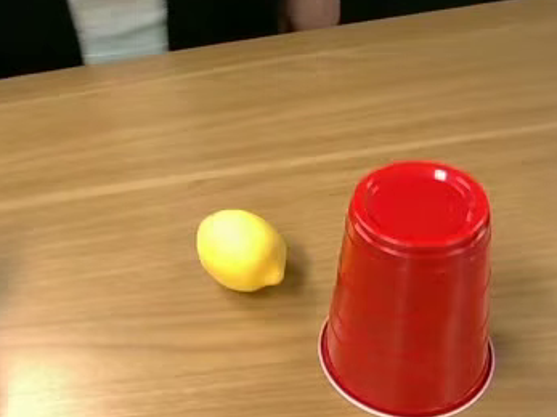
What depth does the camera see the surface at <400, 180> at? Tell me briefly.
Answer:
Looks like 31.0 centimetres.
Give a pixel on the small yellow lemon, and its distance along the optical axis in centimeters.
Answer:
<241, 252>, 38.6 centimetres
